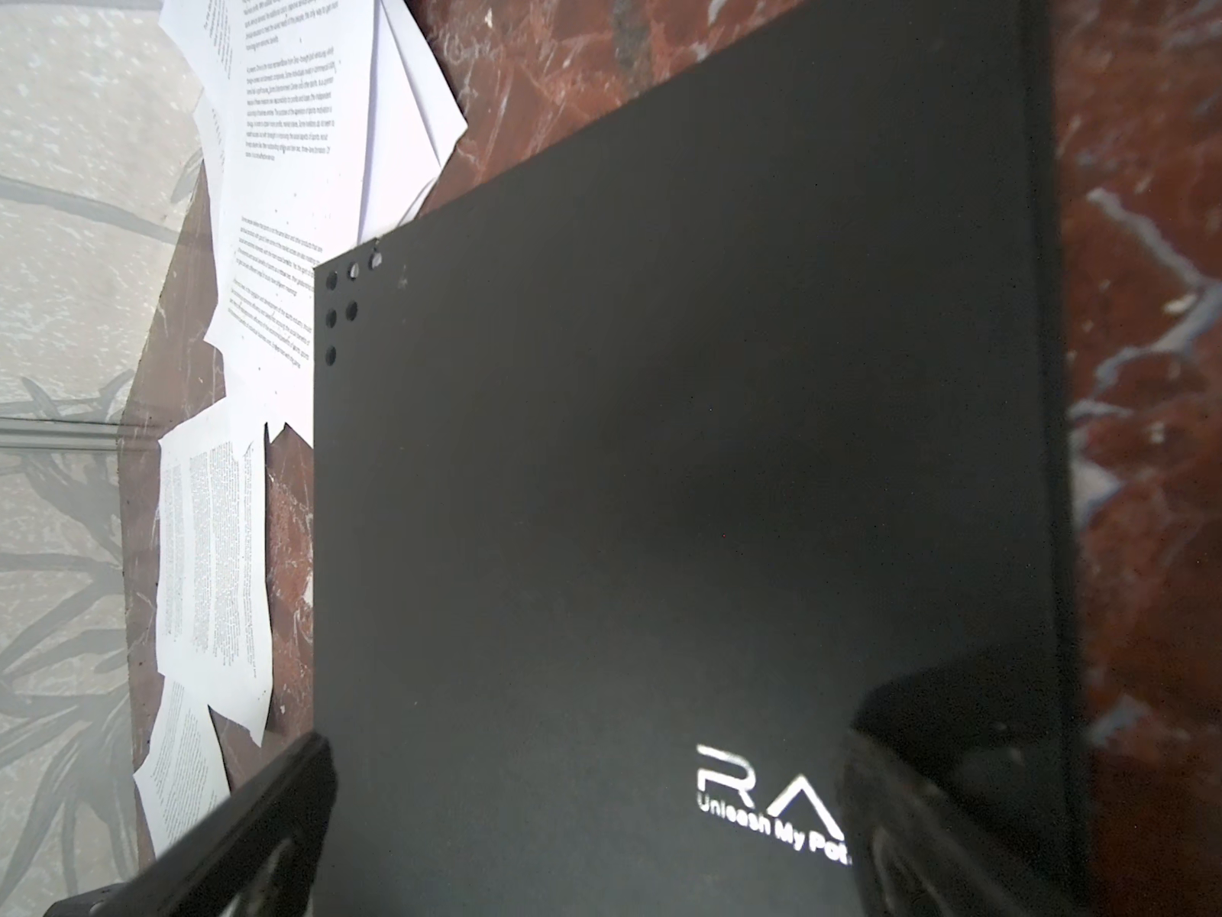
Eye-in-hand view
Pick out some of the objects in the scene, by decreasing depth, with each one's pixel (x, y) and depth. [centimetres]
1. white printed paper: [182, 779], 43.9 cm
2. white printed paper: [213, 636], 38.0 cm
3. white printed paper: [296, 152], 28.3 cm
4. white printed paper: [402, 162], 20.9 cm
5. white printed paper: [441, 116], 19.3 cm
6. black box: [719, 422], 11.6 cm

